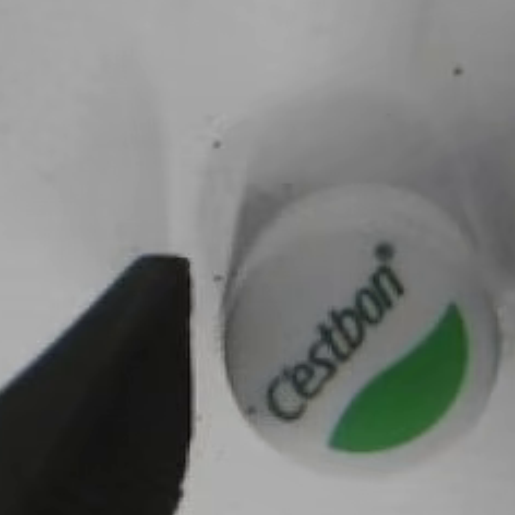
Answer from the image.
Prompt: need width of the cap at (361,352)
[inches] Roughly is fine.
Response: 1

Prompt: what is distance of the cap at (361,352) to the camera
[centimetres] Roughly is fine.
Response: 11

